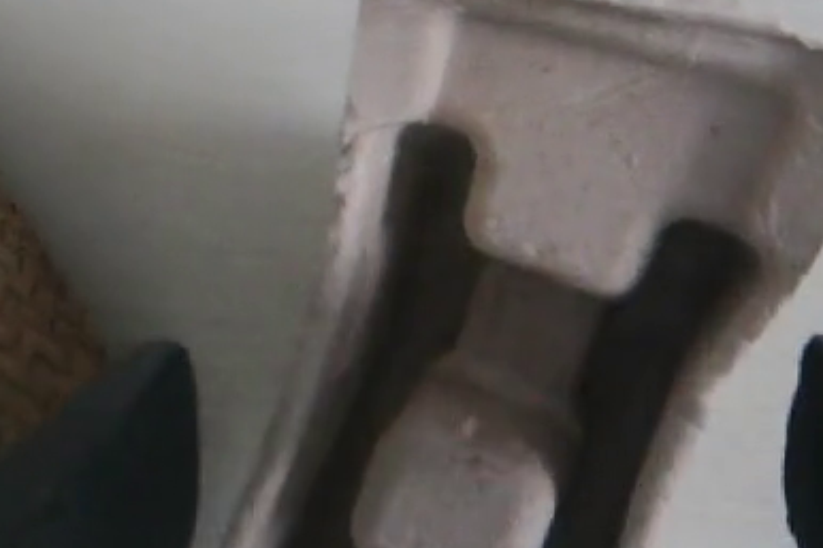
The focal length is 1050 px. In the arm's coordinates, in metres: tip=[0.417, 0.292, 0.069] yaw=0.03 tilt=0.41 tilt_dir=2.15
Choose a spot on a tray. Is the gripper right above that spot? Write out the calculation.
Tray: at (566, 308)
Spot straight below the gripper: (534, 362)
Offset right in the picture ≈ 0.004 m
Offset up in the picture ≈ 0.008 m
Picture right, in the arm's axes = (cos(yaw), sin(yaw)) = (cos(0.03), sin(0.03)) = (1.000, 0.030)
Picture up, in the arm's axes = (-sin(yaw), cos(yaw)) = (-0.030, 1.000)
Move = offset right × picture right + offset up × picture up = 0.004 × (1.000, 0.030) + 0.008 × (-0.030, 1.000) = (0.004, 0.008) m
Target = tip + move = (0.417, 0.292) + (0.004, 0.008) = (0.421, 0.300) m
Length of the move = √(0.004² + 0.008²) = 0.009 m
Lined up (within 0.02 m)? 0.009 < 0.02, so yes
